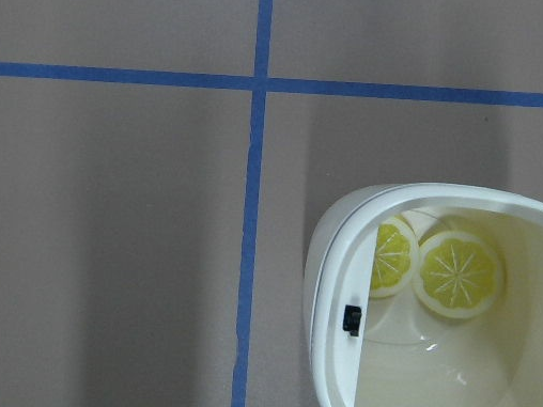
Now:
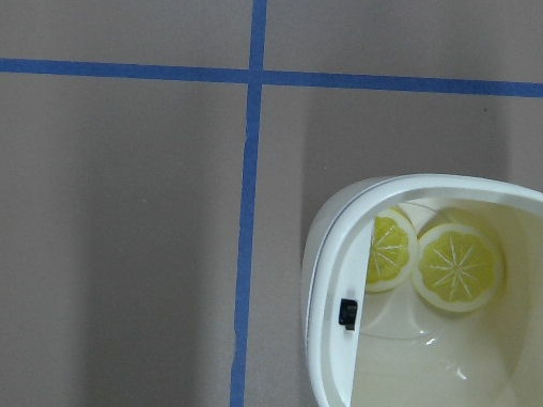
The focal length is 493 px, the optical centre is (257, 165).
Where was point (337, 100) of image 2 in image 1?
[340, 108]
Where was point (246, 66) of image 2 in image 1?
[251, 73]
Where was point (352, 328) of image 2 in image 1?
[356, 334]
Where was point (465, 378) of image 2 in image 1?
[465, 384]
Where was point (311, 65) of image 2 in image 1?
[315, 73]
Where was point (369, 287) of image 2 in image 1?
[371, 294]
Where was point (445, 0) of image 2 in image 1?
[447, 10]
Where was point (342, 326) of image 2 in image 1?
[346, 332]
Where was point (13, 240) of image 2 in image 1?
[18, 244]
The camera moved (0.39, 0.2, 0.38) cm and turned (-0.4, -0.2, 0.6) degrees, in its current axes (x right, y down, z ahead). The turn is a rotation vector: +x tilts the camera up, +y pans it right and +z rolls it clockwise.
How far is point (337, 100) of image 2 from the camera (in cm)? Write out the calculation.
Same point in image 1: (340, 108)
Lens distortion: small
Corrected for the turn = (340, 108) rotated by (0.4, 0.2, -0.6) degrees = (341, 104)
Parallax in x = 341 − 337 = 4 px, too small to triangulate
Estimated depth ≈ 35.3 cm
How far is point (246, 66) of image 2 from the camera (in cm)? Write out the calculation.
Same point in image 1: (251, 73)
Lens distortion: small
Corrected for the turn = (251, 73) rotated by (0.4, 0.2, -0.6) degrees = (252, 69)
Parallax in x = 252 − 246 = 6 px, too small to triangulate
Estimated depth ≈ 35.4 cm
